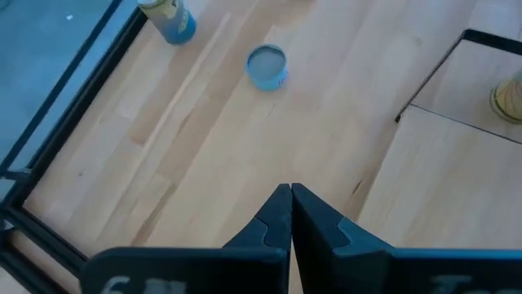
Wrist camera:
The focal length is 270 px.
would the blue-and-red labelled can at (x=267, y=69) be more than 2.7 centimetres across yes
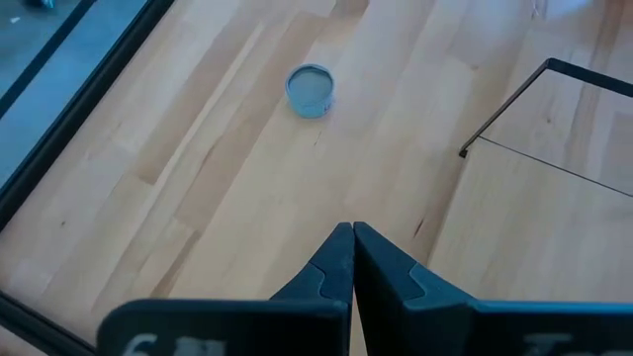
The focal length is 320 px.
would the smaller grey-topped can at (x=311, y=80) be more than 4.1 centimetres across yes
